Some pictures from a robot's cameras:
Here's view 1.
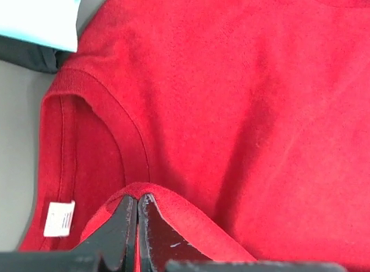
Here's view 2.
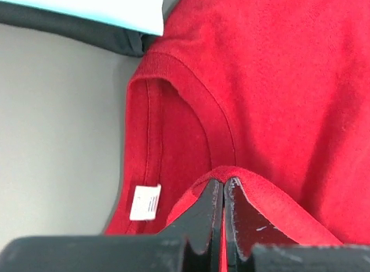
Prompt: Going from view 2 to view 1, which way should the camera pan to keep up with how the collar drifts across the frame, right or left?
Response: left

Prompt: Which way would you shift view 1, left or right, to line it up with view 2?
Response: right

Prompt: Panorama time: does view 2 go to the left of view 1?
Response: yes

